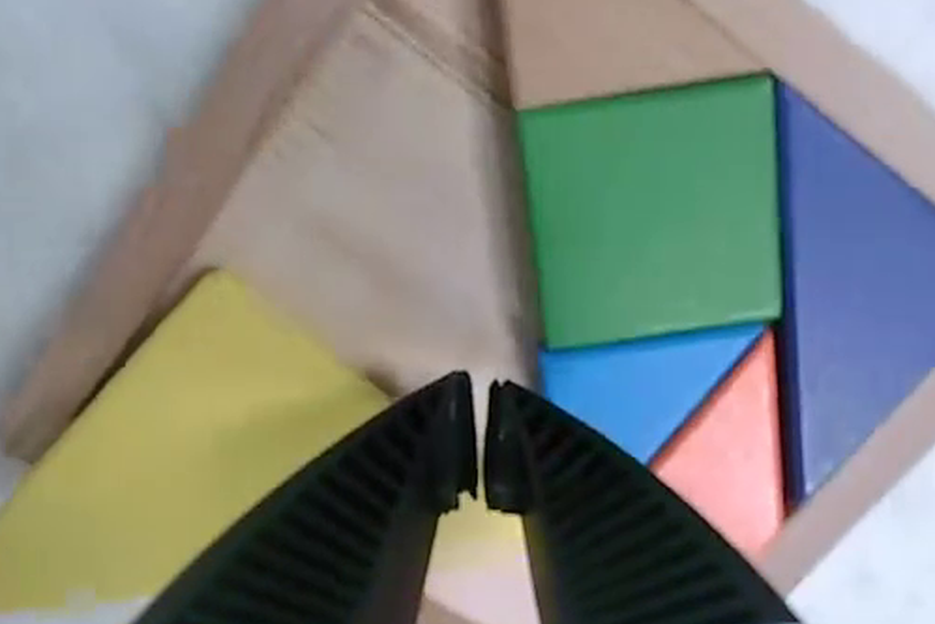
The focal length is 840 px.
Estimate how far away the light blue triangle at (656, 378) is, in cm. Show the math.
Physical size ~ 1.7 cm
Edges: (651, 340), (665, 442)
Size in pixels = sqrt((665 - 651)**2 + (442 - 340)**2) = 103 px
Distance from the camera = focal length * physical size / size in pixels = 840 * 1.7 / 103 = 13.9 cm
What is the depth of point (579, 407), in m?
0.131
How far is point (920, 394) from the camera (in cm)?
13.1
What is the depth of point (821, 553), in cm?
13.9
